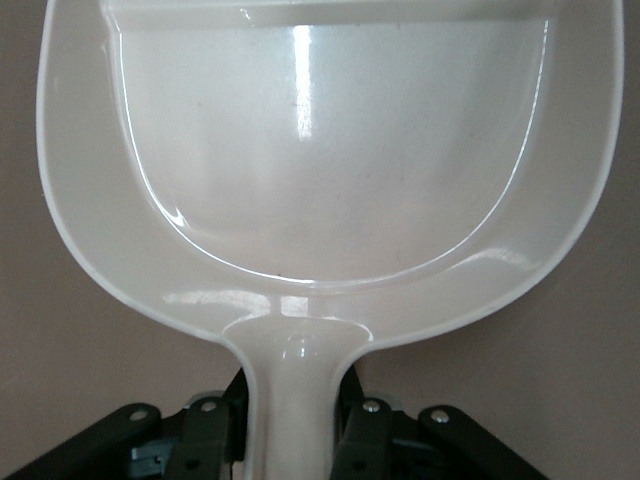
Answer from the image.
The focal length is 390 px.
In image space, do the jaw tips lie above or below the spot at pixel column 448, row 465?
above
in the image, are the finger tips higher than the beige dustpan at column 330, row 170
no
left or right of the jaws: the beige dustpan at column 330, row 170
right
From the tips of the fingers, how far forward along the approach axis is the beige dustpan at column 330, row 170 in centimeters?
about 2.8 cm
